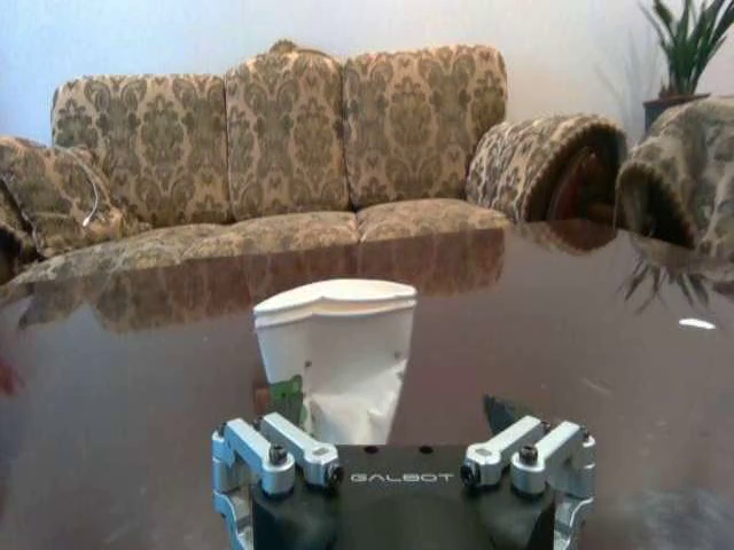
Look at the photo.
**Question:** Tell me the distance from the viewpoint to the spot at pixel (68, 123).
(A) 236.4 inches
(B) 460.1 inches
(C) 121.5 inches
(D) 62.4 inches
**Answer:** D

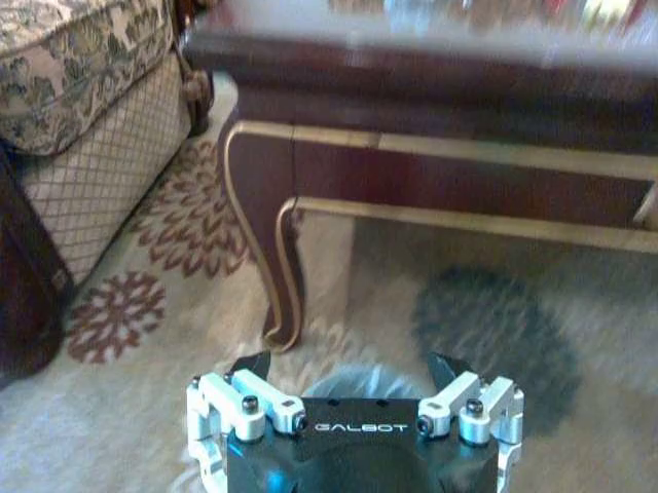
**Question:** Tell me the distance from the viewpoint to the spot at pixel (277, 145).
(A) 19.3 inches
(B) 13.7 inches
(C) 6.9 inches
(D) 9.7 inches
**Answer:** A

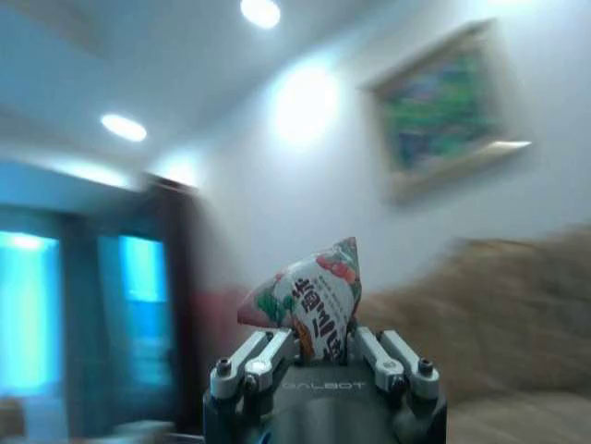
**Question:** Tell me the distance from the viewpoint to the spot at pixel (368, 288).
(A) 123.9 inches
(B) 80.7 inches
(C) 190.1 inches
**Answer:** B

